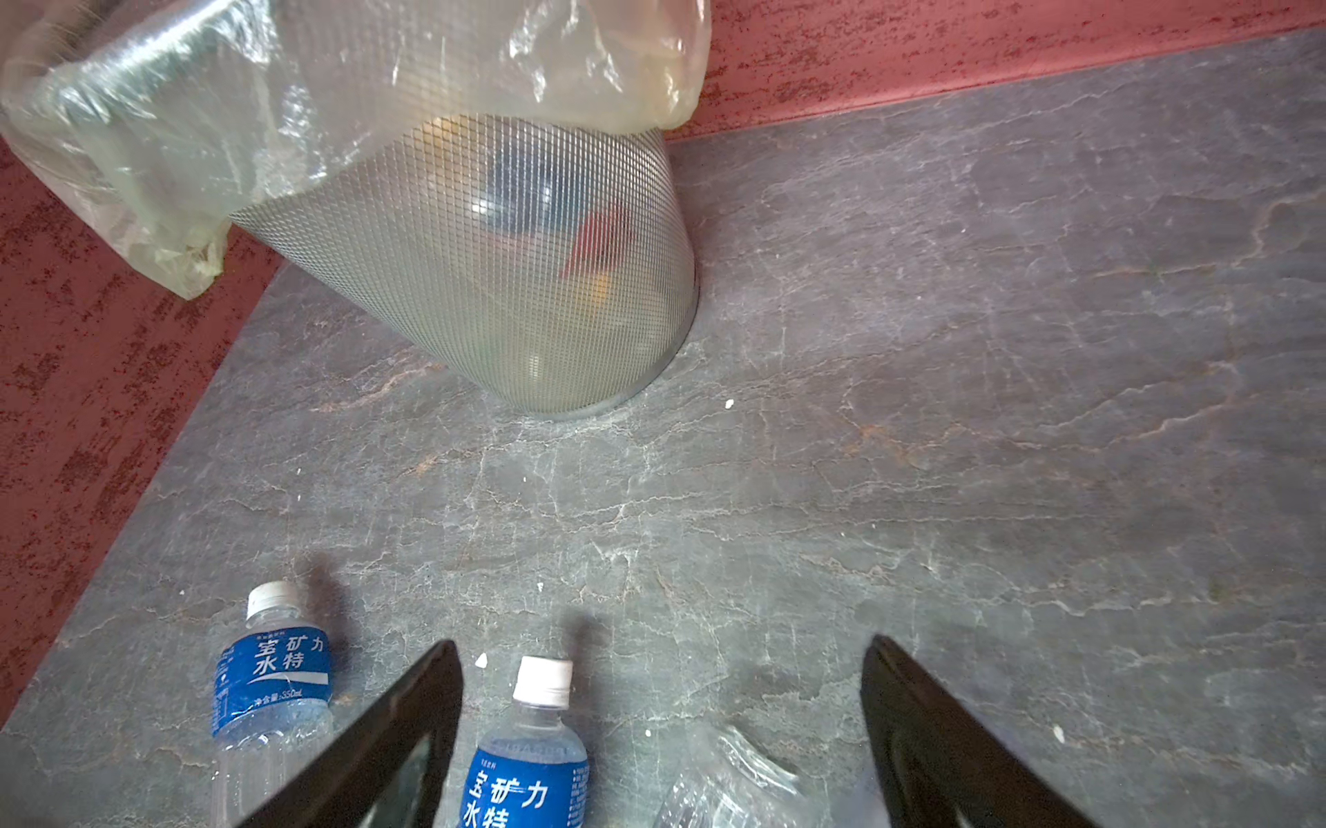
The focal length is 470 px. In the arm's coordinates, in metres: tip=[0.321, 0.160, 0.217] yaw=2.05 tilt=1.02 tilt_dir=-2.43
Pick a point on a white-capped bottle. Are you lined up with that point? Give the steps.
White-capped bottle: pixel (527, 783)
Going straight down, the gripper lands at: (777, 675)
Offset right in the image ≈ -0.117 m
Offset up in the image ≈ -0.042 m
Image right, in the arm's axes = (cos(yaw), sin(yaw)) = (cos(2.05), sin(2.05)) = (-0.461, 0.887)
Image up, in the arm's axes = (-sin(yaw), cos(yaw)) = (-0.887, -0.461)
Move = offset right * image right + offset up * image up = -0.117 * (-0.461, 0.887) + (-0.042) * (-0.887, -0.461) = (0.091, -0.084) m
Target = tip + move = (0.321, 0.160) + (0.091, -0.084) = (0.412, 0.076) m
Length of the move = sqrt(0.091^2 + (-0.084)^2) = 0.124 m
Lined up (within 0.02 m)? 0.124 >= 0.02, so no
